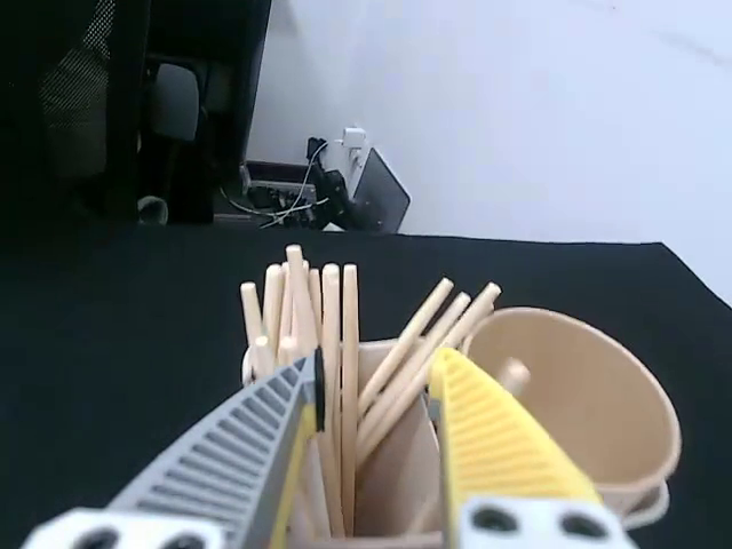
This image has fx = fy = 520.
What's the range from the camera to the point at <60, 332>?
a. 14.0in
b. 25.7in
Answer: a
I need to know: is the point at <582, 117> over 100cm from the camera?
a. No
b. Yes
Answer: a
